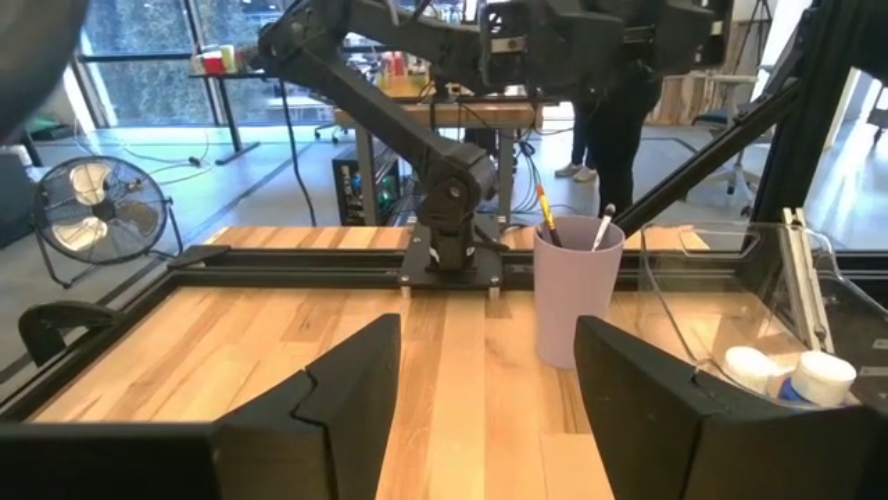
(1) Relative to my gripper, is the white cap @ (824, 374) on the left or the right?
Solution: right
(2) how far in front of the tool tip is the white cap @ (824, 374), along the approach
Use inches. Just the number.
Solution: 5
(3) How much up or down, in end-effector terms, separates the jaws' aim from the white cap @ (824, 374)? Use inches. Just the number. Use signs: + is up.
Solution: -4
